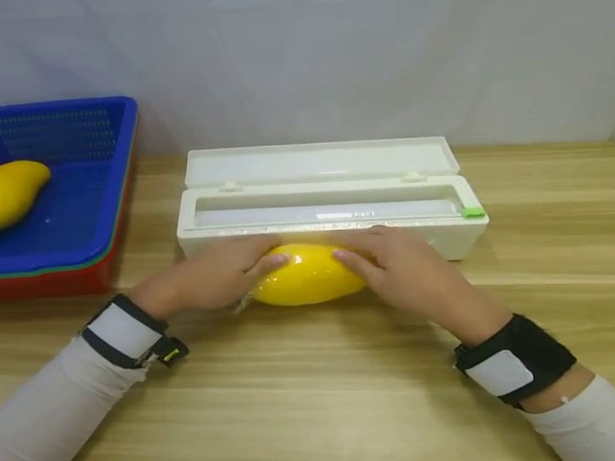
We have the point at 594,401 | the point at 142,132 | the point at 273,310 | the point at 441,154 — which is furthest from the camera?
the point at 142,132

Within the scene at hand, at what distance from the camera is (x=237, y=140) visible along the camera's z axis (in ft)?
2.303

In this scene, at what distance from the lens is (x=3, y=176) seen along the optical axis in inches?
21.59

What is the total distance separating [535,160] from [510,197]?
0.341 feet

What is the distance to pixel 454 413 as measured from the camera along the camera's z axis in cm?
41.6

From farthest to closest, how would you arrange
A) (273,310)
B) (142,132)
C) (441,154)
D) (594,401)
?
(142,132)
(441,154)
(273,310)
(594,401)

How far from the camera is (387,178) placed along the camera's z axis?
1.832 ft

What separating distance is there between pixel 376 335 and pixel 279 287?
0.408ft

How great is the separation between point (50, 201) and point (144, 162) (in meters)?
0.161

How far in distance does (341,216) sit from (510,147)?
378 mm

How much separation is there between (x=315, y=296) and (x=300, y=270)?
0.035 meters

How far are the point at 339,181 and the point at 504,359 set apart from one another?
287mm

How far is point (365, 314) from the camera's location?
493 mm

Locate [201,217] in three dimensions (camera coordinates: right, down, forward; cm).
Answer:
(-12.8, -1.9, 51.6)

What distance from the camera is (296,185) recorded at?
1.793 ft

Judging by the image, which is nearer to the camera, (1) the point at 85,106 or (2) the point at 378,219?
(2) the point at 378,219

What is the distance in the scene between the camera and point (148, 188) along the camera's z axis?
0.638 metres

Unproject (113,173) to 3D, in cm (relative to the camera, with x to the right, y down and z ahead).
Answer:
(-22.3, -7.4, 48.1)

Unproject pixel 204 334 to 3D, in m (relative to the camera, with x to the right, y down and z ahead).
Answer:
(-0.112, 0.127, 0.461)

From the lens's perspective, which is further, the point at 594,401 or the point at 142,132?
the point at 142,132

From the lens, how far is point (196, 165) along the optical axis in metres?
0.555

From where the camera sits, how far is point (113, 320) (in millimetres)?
344

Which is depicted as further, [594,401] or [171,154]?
[171,154]
